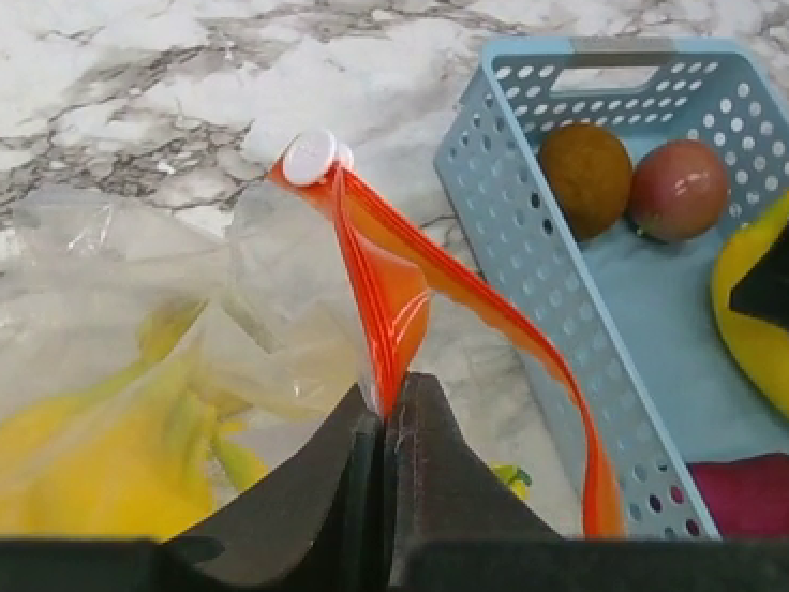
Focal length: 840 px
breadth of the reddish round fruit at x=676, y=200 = 2.2 in.
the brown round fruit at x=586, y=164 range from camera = 18.3 in.
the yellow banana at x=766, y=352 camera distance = 18.6 in.
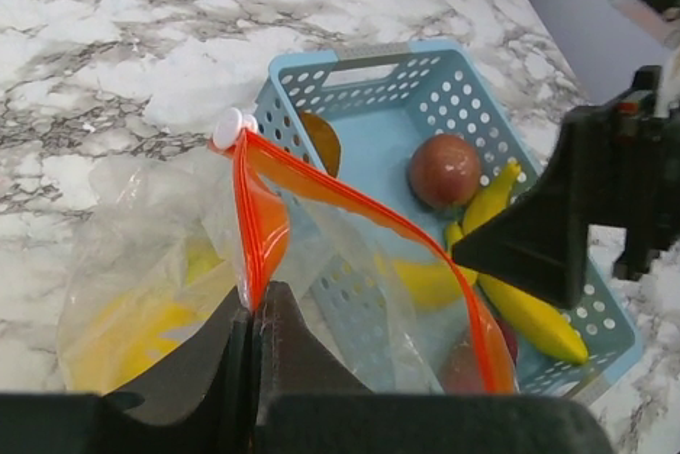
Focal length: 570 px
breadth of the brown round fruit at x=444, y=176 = 2.3 in.
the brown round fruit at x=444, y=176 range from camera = 18.3 in.
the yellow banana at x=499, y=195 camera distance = 18.4 in.
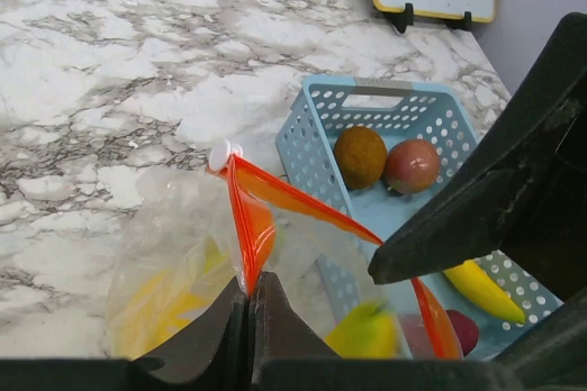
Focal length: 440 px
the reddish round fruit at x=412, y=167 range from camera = 18.2 in.
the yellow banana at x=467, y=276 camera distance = 17.8 in.
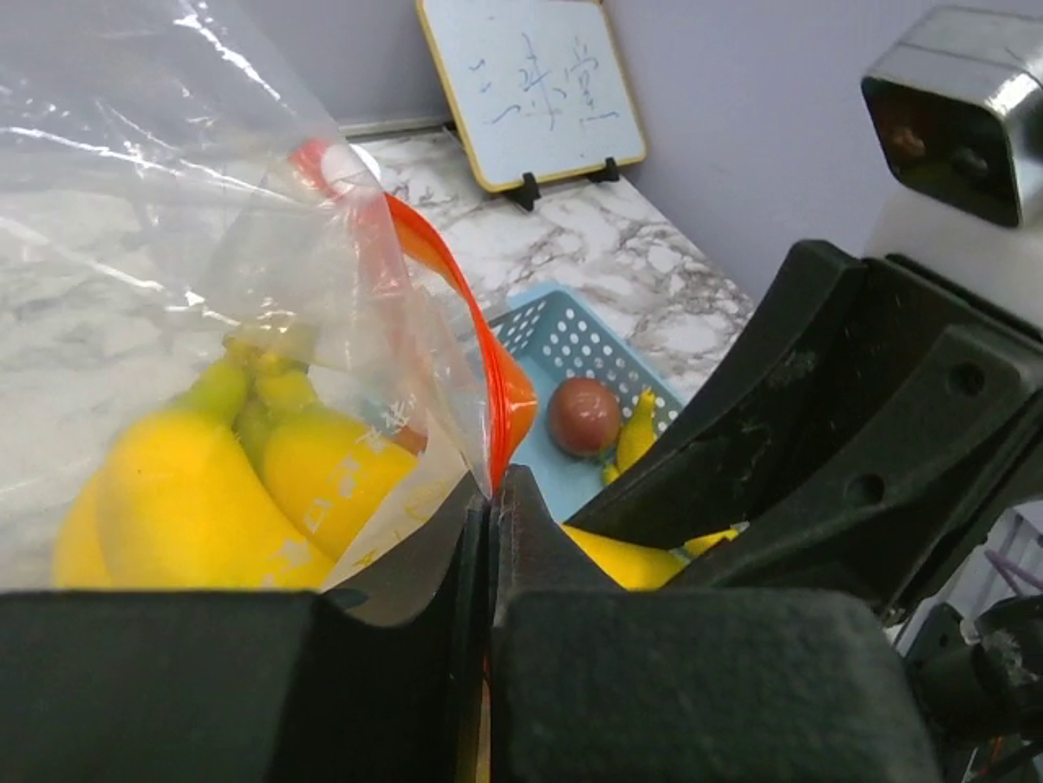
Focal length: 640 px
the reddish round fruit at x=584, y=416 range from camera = 19.6 in.
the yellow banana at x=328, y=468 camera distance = 5.8 in.
